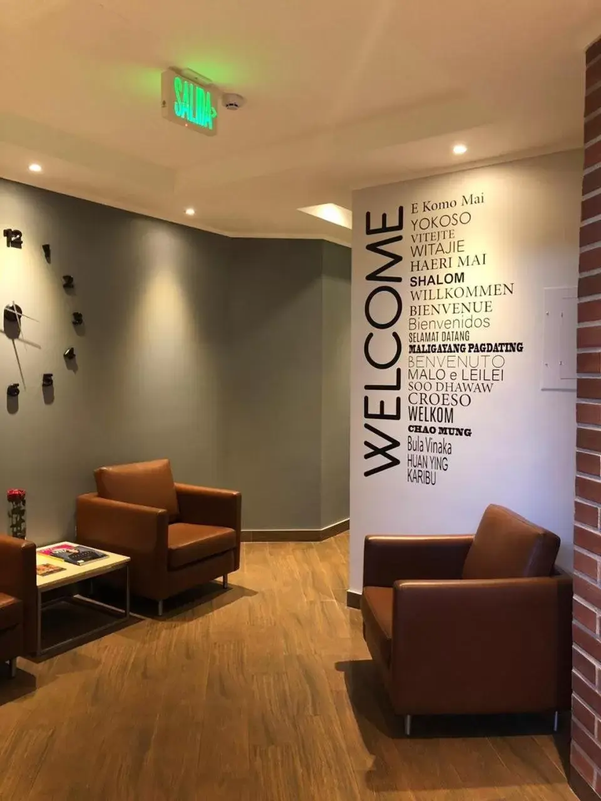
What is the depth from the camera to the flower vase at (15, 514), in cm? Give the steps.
Edge pixels: (16, 488), (17, 538)
Physical size across the view: about 29.5 cm
Size in pixels = sqrt((17 - 16)^2 + (538 - 488)^2) = 50 px
Focal length: about 630 px
Distance from the camera = focal length * physical size / size in pixels = 630 * 29.5 / 50 = 371.7 cm
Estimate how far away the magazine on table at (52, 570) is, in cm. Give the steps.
Edge pixels: (37, 575), (64, 567)
Physical size across the view: about 15.4 cm
Size in pixels = sqrt((64 - 37)^2 + (575 - 567)^2) = 28 px
Distance from the camera = focal length * physical size / size in pixels = 630 * 15.4 / 28 = 346.5 cm
